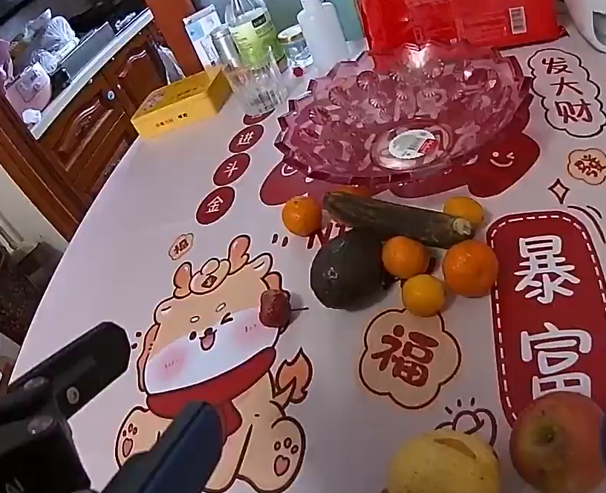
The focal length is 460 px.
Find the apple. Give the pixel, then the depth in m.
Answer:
(557, 445), 0.203 m

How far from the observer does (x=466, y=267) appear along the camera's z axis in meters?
0.32

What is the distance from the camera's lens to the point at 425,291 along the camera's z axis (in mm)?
338

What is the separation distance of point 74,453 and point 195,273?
0.41 m

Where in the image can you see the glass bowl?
[403,118]

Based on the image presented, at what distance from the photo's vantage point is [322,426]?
328mm

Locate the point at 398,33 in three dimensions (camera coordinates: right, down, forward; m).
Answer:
(0.119, -0.297, 0.574)

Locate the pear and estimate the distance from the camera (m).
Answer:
(444, 482), 0.207 m

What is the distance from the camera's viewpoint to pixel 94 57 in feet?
5.29

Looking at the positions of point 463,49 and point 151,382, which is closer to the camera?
point 151,382

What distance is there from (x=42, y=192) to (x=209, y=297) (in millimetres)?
1159

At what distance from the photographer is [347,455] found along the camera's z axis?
12.00 inches

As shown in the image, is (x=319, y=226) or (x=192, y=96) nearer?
(x=319, y=226)

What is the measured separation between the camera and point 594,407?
209mm

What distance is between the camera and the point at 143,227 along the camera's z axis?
61.0cm

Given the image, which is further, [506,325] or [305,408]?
[305,408]

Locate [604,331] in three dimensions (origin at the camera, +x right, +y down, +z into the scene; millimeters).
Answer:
(221, 63, 278)

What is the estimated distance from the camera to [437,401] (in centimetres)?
30.3

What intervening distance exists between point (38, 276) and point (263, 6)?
1.30m

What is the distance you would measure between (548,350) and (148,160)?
679mm
